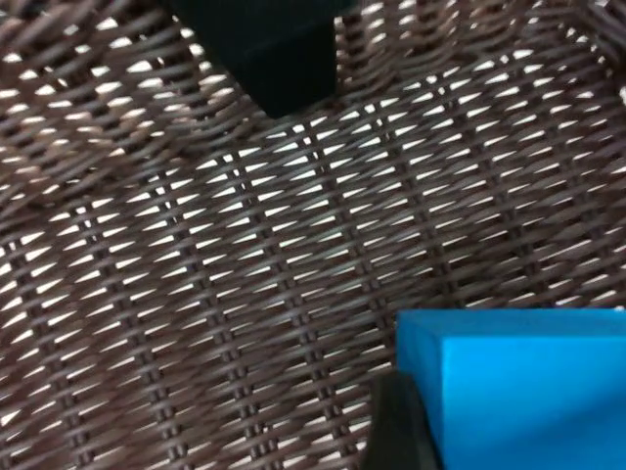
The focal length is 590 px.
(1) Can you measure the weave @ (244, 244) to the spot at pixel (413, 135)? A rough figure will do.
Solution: 62 mm
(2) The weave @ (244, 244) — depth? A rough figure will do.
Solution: 179 mm
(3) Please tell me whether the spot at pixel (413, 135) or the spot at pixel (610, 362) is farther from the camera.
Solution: the spot at pixel (413, 135)
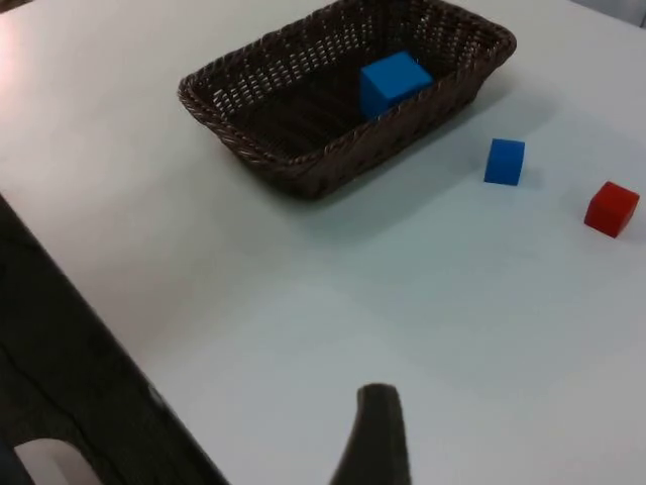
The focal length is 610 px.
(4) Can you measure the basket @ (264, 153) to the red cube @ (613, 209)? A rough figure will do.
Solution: 283 mm
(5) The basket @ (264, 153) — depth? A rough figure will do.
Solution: 501 mm
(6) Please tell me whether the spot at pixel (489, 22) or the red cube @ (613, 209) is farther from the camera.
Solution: the spot at pixel (489, 22)
